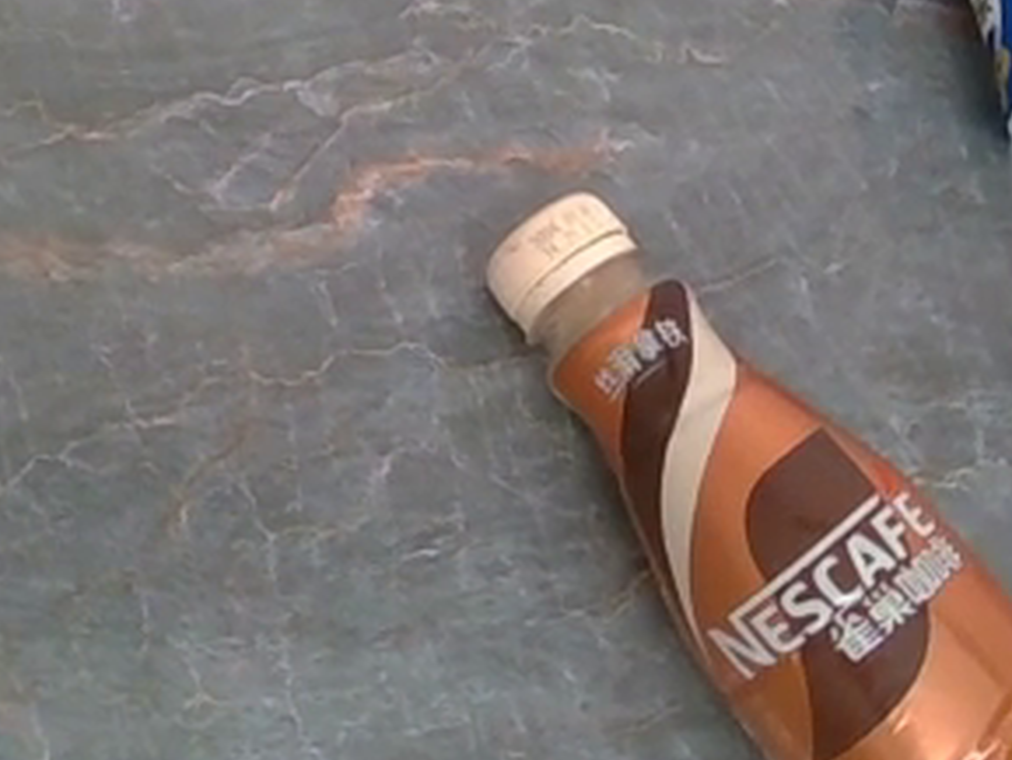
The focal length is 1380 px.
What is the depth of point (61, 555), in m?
0.255
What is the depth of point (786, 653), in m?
0.260
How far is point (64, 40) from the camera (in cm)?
30.5
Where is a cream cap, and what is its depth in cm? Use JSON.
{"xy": [562, 257], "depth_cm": 29.7}
